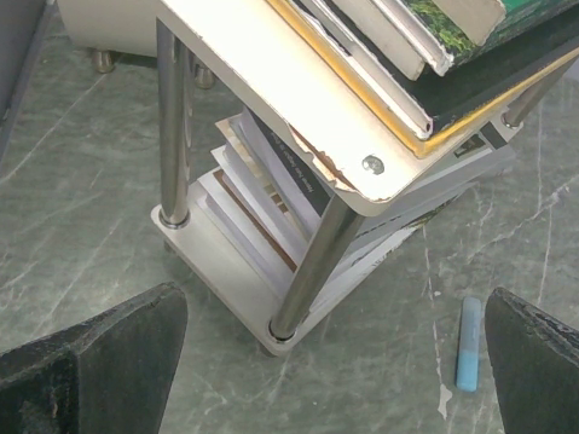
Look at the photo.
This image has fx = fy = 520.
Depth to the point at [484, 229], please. 70.2 centimetres
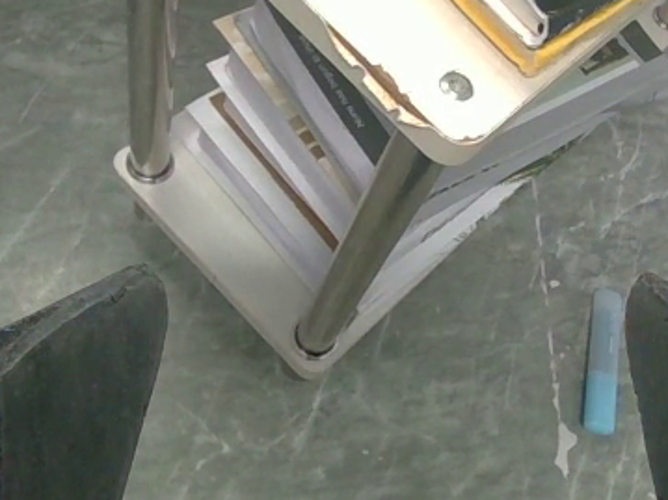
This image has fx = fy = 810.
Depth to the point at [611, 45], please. 46.8 centimetres
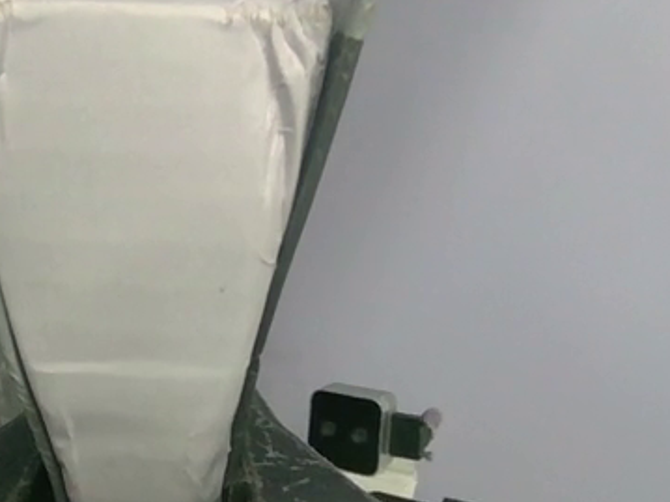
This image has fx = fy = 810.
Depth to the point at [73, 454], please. 9.1 centimetres
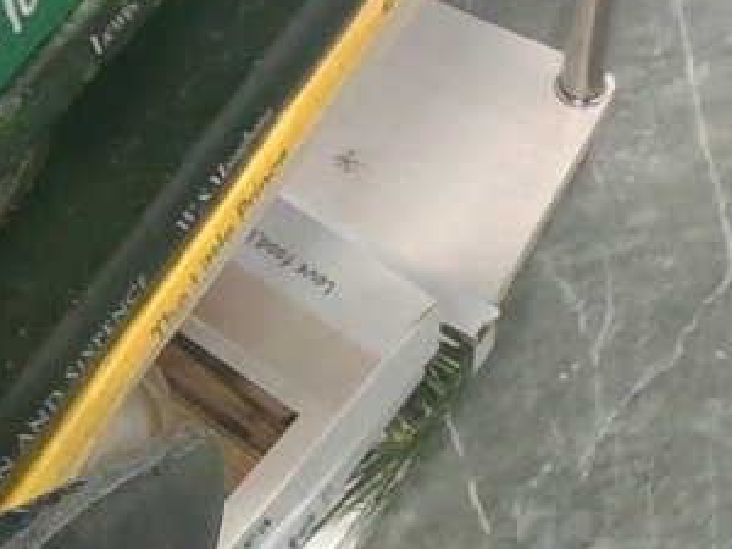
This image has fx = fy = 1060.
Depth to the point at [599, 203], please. 64.7 centimetres
